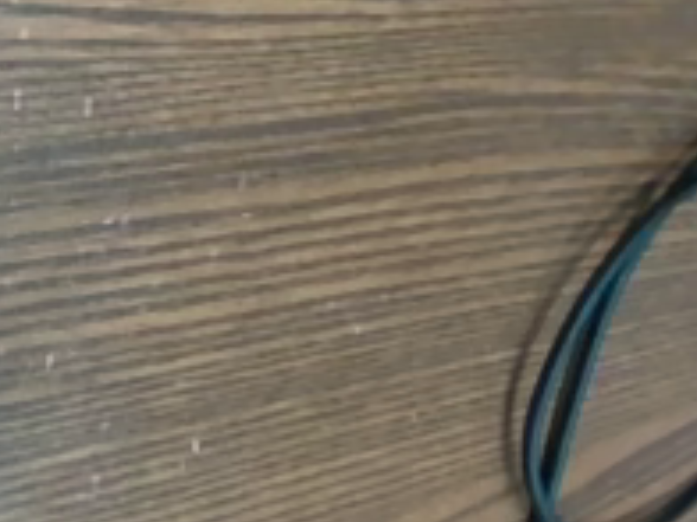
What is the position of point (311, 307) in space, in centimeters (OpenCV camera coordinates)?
(-0.8, 0.9, 23.0)

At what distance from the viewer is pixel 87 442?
20.1cm

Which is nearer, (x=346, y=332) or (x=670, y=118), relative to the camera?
(x=346, y=332)

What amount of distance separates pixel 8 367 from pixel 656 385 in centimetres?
18.9

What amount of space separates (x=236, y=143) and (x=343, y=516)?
89 millimetres

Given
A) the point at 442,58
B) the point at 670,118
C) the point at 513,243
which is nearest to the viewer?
the point at 442,58

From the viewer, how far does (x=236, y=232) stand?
21.3 centimetres

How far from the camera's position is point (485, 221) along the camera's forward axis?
257 millimetres

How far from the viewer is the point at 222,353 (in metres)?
0.217

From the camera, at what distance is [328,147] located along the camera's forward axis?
0.730 feet

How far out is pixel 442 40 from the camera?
9.28 inches

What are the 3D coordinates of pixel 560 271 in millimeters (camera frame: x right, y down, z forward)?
(47, 3, 279)

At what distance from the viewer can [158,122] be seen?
0.196 m

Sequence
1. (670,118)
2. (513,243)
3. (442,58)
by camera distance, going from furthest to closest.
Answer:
(670,118) > (513,243) > (442,58)

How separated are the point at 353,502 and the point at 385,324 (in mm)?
40

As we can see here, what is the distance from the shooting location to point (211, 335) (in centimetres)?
21.5

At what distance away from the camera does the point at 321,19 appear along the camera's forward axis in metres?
0.214

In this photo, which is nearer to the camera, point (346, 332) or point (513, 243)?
point (346, 332)

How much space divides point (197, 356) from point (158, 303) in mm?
15

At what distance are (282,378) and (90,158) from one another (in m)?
0.064

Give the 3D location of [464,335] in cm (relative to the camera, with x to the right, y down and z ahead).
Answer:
(2.4, 1.7, 26.2)

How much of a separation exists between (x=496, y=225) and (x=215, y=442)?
80 mm

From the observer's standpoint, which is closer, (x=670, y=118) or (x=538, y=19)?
(x=538, y=19)
